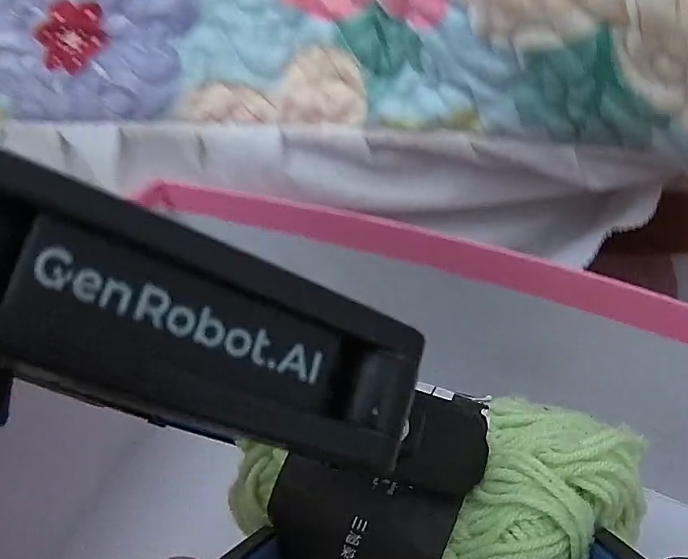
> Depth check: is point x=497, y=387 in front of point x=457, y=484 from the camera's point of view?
no
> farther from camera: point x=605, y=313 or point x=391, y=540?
point x=605, y=313
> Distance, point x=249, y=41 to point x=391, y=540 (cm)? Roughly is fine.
roughly 25 centimeters
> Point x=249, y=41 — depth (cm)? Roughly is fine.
roughly 29 centimeters
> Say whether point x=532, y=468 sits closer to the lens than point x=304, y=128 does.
yes
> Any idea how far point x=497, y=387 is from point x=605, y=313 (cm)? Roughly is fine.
roughly 6 centimeters
